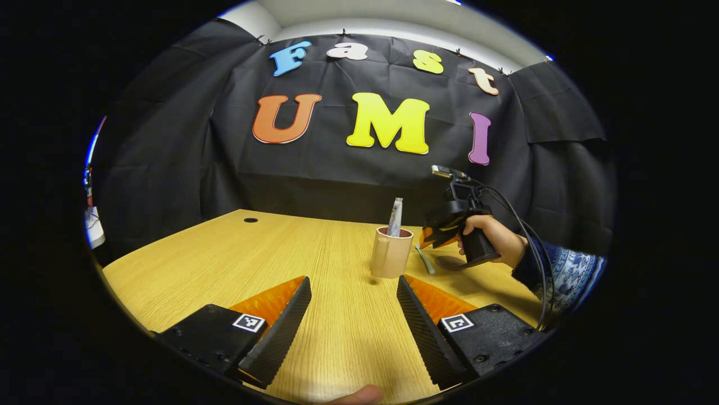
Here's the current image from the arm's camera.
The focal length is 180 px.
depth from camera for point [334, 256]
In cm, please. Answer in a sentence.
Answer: The distance from the camera to point [334, 256] is 38.0 centimetres.
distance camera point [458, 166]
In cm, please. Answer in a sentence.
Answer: In camera coordinates, point [458, 166] has a depth of 69.7 centimetres.
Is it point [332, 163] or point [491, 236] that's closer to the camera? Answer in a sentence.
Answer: From the camera's viewpoint, the closer of point [332, 163] and point [491, 236] is point [491, 236].
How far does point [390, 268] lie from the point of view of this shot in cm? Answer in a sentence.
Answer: The picture puts point [390, 268] at a depth of 30.6 centimetres.
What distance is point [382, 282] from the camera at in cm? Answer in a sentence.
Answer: Point [382, 282] is at a depth of 29.2 centimetres.
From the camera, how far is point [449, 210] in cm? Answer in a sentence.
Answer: Point [449, 210] has a depth from the camera of 30.7 centimetres.
